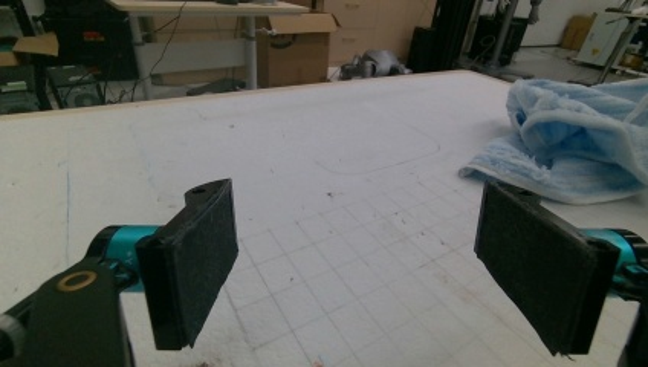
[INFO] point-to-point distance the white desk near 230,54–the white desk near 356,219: 199 cm
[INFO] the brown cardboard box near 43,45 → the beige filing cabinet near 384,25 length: 245 cm
